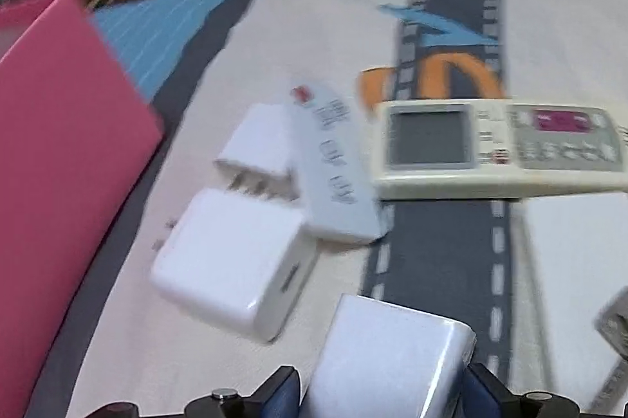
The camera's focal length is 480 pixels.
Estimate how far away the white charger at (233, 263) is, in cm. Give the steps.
True size ≈ 5.3 cm
Edge pixels: (205, 320), (265, 200)
Apparent size = sqrt((265 - 205)^2 + (320 - 200)^2) = 134 px
Distance from the camera = focal length * true size / apparent size = 480 * 5.3 / 134 = 19.0 cm
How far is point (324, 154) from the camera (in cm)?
19.8
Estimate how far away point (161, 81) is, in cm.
27.3
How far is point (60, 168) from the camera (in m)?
0.178
